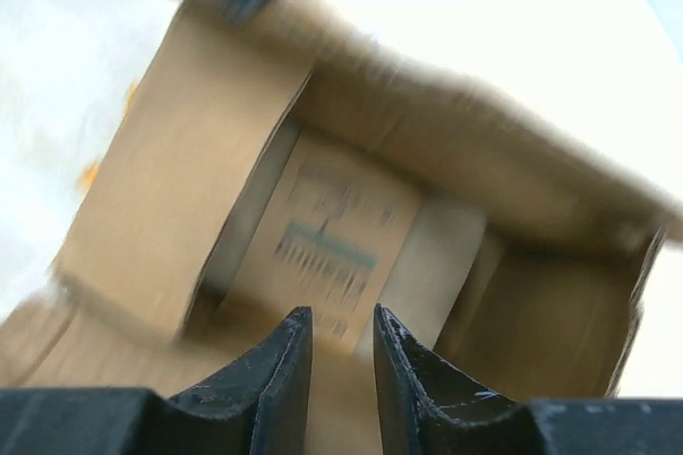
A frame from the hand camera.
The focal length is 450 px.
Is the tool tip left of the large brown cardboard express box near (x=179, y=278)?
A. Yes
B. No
B
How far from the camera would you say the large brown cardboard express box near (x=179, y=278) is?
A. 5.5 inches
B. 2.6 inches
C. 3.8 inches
A
